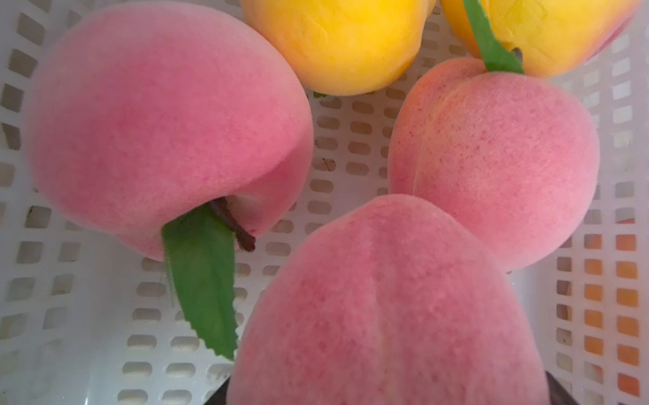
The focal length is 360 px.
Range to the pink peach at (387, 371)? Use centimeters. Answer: 6.3 centimeters
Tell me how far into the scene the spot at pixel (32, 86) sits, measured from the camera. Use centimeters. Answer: 9.7 centimeters
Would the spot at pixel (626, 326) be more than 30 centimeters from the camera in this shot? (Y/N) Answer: N
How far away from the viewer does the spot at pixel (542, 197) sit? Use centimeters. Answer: 9.8 centimeters
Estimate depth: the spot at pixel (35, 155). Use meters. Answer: 0.093 meters
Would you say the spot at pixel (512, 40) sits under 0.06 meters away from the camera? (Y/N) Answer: N
